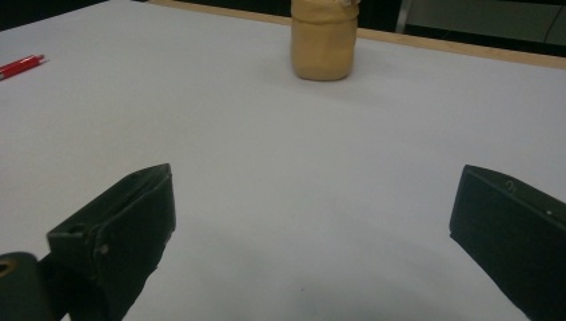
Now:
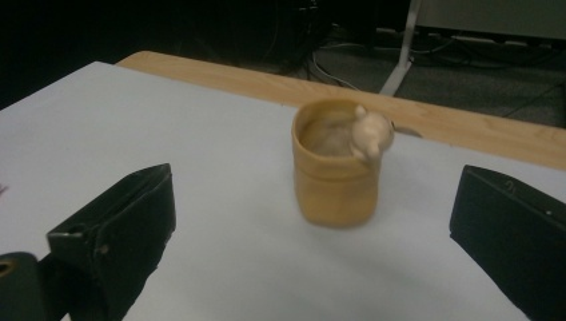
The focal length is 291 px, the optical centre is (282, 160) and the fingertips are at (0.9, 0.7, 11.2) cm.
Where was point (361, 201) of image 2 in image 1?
[341, 50]
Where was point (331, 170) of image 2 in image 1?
[319, 13]
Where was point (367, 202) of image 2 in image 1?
[346, 53]
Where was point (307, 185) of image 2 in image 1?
[301, 34]
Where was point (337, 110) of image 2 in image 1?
out of view
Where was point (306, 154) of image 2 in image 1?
[301, 0]
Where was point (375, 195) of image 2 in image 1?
[352, 55]
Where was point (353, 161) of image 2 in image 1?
[335, 3]
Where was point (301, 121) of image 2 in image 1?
out of view
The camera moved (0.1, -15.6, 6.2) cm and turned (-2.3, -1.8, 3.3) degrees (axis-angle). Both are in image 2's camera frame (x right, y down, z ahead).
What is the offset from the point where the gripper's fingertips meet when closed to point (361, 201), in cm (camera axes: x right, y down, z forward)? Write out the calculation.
Match in image 1: (341, 50)
Lens distortion: small
Corrected for the turn = (341, 50) rotated by (2.3, 1.8, -3.3) degrees = (345, 32)
Parallax in y = 32 - 201 = -169 px
Pixels from centre = 32 - 160 = -128 px
Depth = (focal length * move down - pixels from centre * move ahead) / parallax = (291 * (-15.6) - (-128) * 6.2) / (-169) = (-4539.6 - (-793.6)) / (-169) = -3746 / (-169) = 22.2 cm
Right of the camera = (x - centre x) * depth / focal length = (361 - 282) * 22.2 / 291 = 6.0 cm
Down from the camera = (y - centre y) * depth / focal length = (201 - 160) * 22.2 / 291 = 3.1 cm
From the fingertips = (right, down, depth) - fingertips = (6.0, 3.1, 22.2) - (0.9, 0.7, 11.2) = (5.1, 2.4, 11.0) cm
Between the fingers? no
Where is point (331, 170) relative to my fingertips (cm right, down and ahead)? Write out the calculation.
Match in image 1: (319, 13)
Lens distortion: small
Corrected for the turn = (319, 13) rotated by (2.3, 1.8, -3.3) degrees = (320, -5)
Parallax in y = -5 - 170 = -175 px
Pixels from centre = -5 - 160 = -165 px
Depth = (focal length * move down - pixels from centre * move ahead) / parallax = (291 * (-15.6) - (-165) * 6.2) / (-175) = (-4539.6 - (-1023)) / (-175) = -3516.6 / (-175) = 20.1 cm
Right of the camera = (x - centre x) * depth / focal length = (331 - 282) * 20.1 / 291 = 3.4 cm
Down from the camera = (y - centre y) * depth / focal length = (170 - 160) * 20.1 / 291 = 0.7 cm
From the fingertips = (right, down, depth) - fingertips = (3.4, 0.7, 20.1) - (0.9, 0.7, 11.2) = (2.5, 0.0, 8.9) cm
Between the fingers? no
